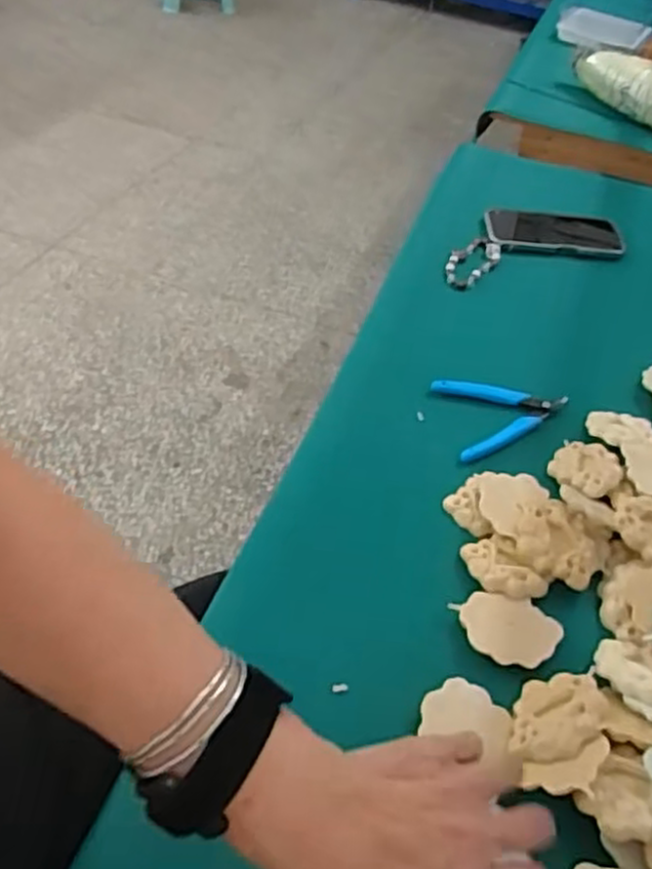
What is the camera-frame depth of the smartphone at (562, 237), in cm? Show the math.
Edges: (483, 229), (621, 238)
Physical size across the view ≈ 17.2 cm
Size in the image = √((621 - 483)² + (238 - 229)²) = 138 px
Focal length ≈ 740 px
Depth = focal length · physical size / size in the image = 740 · 17.2 / 138 = 92.2 cm
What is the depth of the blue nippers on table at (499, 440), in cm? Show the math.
Edges: (445, 398), (566, 398)
Physical size across the view ≈ 10.8 cm
Size in the image = 566 - 445 = 121 px
Depth = focal length · physical size / size in the image = 740 · 10.8 / 121 = 66.0 cm
